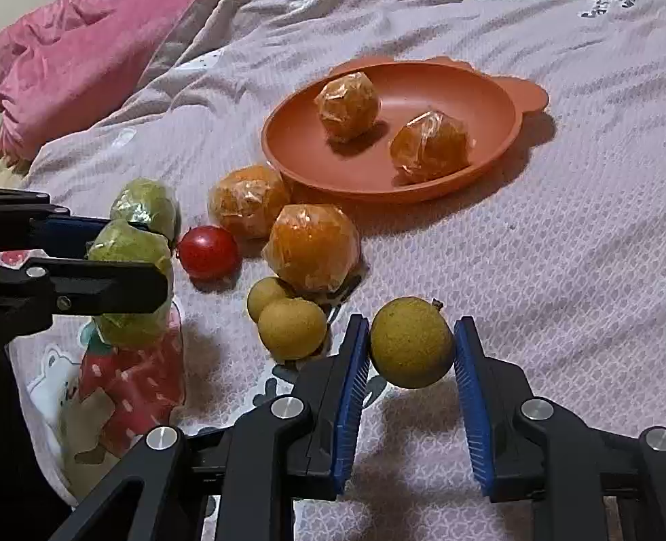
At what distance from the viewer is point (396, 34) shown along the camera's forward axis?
0.309m

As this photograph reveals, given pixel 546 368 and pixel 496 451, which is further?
pixel 546 368

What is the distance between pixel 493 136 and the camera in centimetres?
19.8

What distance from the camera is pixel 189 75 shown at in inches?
15.10

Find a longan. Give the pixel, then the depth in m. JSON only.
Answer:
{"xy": [411, 341], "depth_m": 0.108}

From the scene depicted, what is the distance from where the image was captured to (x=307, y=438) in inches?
3.10

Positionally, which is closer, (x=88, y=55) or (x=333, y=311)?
(x=333, y=311)

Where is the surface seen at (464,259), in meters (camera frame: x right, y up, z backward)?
(0.052, 0.004, -0.161)

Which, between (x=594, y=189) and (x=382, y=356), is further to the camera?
(x=594, y=189)

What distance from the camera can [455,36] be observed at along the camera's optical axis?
29.0 cm

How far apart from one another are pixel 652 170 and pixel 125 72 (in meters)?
0.532

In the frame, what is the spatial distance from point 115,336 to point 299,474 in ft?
0.352

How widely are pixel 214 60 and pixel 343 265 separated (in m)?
0.335

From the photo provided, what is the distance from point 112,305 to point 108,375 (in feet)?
0.287

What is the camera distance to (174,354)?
0.620ft

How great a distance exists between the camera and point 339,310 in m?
0.173

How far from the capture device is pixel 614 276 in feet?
0.414

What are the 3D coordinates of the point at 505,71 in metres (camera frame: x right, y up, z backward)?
(0.115, 0.137, -0.245)
